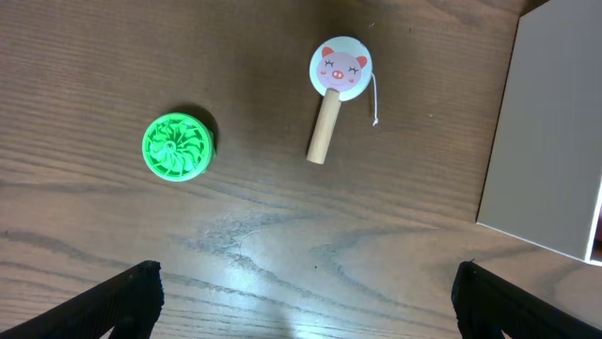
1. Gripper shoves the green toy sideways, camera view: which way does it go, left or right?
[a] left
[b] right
[a]
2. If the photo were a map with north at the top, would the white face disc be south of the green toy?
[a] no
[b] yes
[a]
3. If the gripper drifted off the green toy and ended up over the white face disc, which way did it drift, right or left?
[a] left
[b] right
[b]
